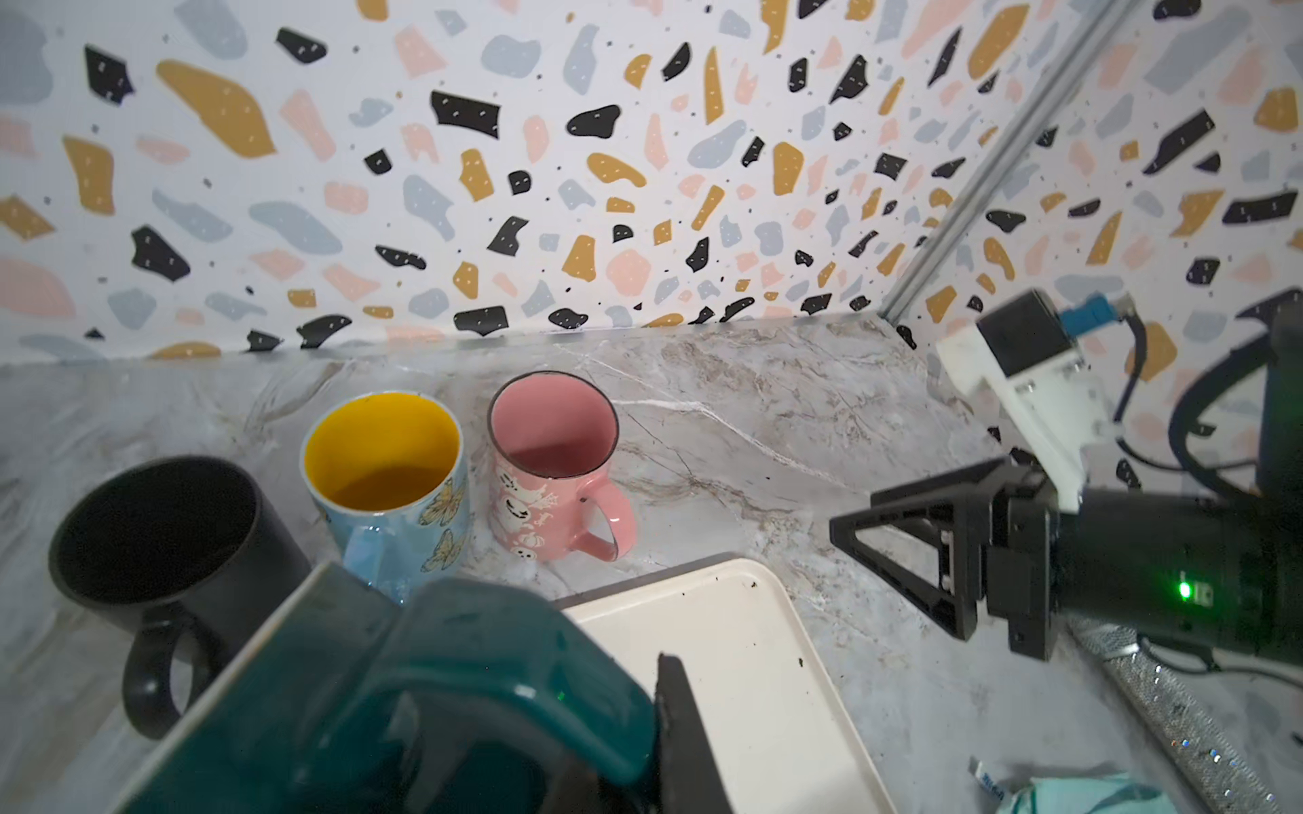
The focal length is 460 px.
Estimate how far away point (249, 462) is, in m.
0.36
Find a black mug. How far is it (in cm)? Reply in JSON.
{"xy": [174, 552], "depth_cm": 28.2}
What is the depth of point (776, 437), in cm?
51.7
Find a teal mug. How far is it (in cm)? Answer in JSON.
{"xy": [382, 462], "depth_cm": 31.1}
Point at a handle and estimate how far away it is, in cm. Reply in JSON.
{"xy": [146, 676], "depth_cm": 20.9}
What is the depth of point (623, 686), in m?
0.07
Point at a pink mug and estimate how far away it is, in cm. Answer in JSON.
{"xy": [554, 425], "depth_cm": 35.1}
